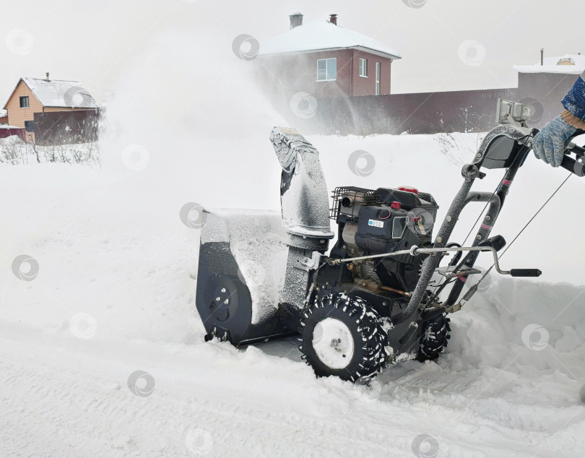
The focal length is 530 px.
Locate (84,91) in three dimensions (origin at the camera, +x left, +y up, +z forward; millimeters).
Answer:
(15541, 10298, 40031)

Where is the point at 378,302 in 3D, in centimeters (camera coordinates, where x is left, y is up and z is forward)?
(-63, -54, 391)

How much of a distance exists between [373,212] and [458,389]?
1417 mm

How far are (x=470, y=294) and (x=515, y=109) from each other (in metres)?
1.25

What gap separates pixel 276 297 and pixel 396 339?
1.10 meters

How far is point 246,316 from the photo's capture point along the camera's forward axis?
14.3 ft

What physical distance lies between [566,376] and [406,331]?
48.1 inches

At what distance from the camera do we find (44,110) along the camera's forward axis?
118ft

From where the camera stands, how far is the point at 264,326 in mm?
4469

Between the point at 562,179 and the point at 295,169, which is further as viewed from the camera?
the point at 562,179

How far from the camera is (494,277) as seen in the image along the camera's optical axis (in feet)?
17.4

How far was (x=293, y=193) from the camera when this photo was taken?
417cm

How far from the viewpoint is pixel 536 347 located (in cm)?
450

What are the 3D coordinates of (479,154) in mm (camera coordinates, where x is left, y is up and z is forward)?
(-1179, 472, 3377)

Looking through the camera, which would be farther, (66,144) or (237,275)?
(66,144)

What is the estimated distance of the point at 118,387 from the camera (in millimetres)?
3635

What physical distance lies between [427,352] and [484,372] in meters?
0.48

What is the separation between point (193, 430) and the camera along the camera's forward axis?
10.3 feet

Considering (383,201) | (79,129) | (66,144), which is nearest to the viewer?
(383,201)

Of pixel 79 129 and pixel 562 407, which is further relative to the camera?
pixel 79 129

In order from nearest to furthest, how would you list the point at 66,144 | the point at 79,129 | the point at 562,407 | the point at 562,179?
the point at 562,407, the point at 562,179, the point at 66,144, the point at 79,129

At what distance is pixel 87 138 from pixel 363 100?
9852 millimetres

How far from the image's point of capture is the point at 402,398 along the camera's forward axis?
3686mm
